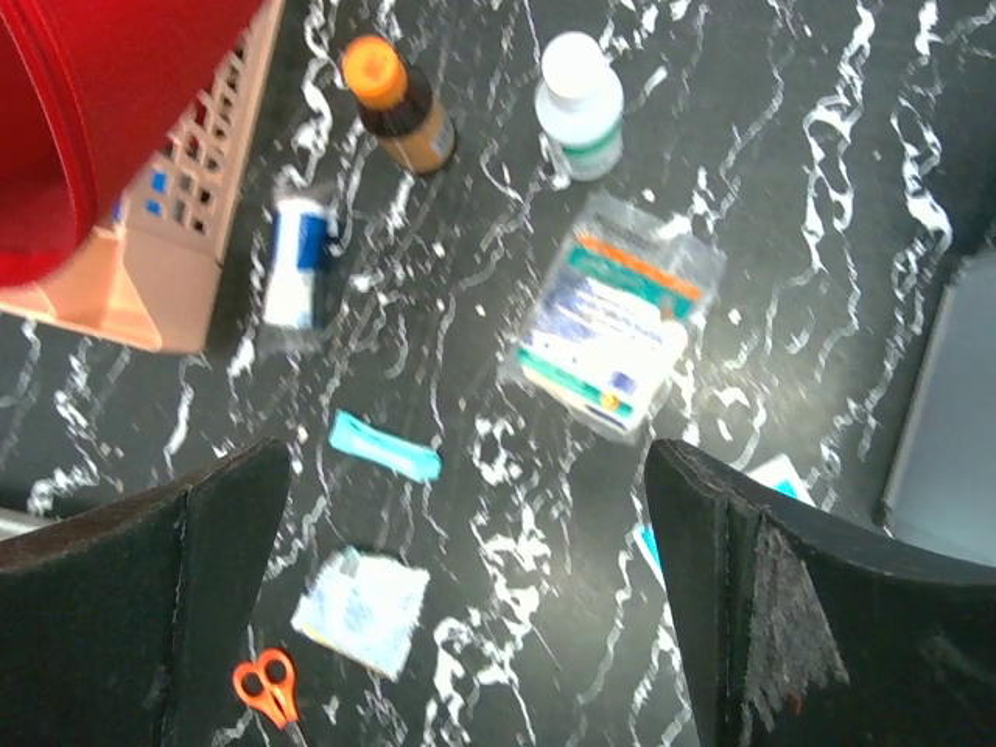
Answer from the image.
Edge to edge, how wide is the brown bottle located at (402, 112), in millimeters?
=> 43 millimeters
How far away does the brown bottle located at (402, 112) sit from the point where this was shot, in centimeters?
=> 32.7 centimeters
